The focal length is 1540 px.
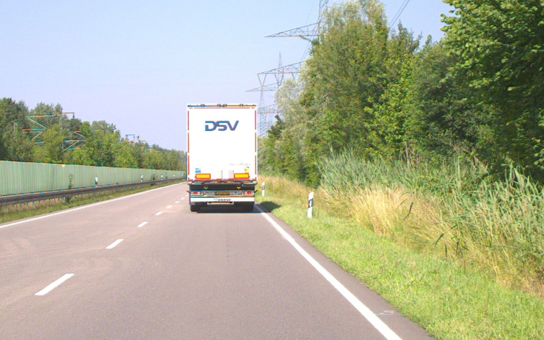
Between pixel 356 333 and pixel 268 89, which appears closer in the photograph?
pixel 356 333

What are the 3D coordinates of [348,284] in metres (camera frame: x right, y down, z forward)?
(1.03, 1.54, 20.69)

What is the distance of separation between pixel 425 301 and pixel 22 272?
8142mm

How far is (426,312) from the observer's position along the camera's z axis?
1615cm

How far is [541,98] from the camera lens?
29192 mm

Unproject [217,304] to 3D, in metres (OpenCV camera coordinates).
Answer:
(-0.63, 1.54, 17.67)

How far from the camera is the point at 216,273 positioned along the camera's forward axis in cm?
2285

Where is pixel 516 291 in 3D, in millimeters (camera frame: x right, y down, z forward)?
(2937, 1451, 18531)

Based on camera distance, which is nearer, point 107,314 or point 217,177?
point 107,314

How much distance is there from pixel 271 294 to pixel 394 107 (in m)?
49.7

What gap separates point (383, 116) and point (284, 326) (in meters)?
54.8

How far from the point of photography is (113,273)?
75.2 feet

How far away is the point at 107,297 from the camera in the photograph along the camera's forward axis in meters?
18.6

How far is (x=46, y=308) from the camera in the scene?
55.6 feet

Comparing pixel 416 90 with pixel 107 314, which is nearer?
pixel 107 314

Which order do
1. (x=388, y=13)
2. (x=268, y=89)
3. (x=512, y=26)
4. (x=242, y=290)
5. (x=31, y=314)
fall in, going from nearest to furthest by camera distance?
(x=31, y=314) → (x=242, y=290) → (x=512, y=26) → (x=268, y=89) → (x=388, y=13)

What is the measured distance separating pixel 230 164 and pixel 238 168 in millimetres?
490

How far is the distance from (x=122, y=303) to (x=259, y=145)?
37.7 meters

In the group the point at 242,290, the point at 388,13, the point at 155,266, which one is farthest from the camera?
the point at 388,13

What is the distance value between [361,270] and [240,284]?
3541mm

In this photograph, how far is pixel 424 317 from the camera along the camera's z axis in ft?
52.2

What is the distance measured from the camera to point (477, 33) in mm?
31303

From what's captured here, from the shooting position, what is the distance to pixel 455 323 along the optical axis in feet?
47.4
